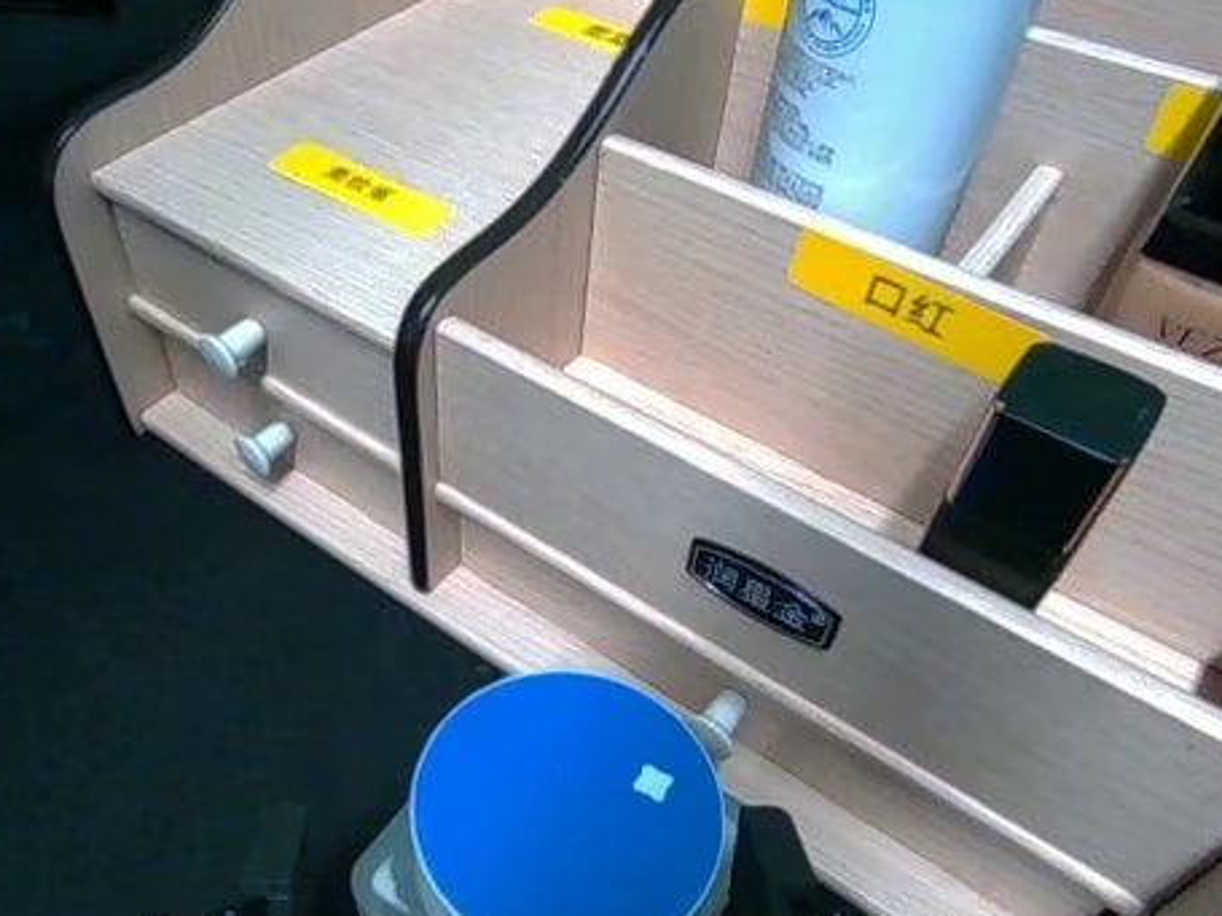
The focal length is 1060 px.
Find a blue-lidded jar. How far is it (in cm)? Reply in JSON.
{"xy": [565, 823], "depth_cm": 17.7}
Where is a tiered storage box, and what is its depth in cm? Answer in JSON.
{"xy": [294, 119], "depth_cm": 27.5}
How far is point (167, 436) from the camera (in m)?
0.309
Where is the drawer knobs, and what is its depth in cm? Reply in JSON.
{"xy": [235, 347], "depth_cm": 25.0}
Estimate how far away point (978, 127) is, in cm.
20.3
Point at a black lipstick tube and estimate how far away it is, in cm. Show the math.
Pixel: (1040, 476)
Endpoints: (986, 584), (1100, 364)
Size in pixels = √((1100 - 986)² + (584 - 364)²) = 248 px
Actual size ≈ 3.7 cm
Depth = focal length · actual size / size in pixels = 1060 · 3.7 / 248 = 15.8 cm
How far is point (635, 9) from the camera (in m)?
0.318
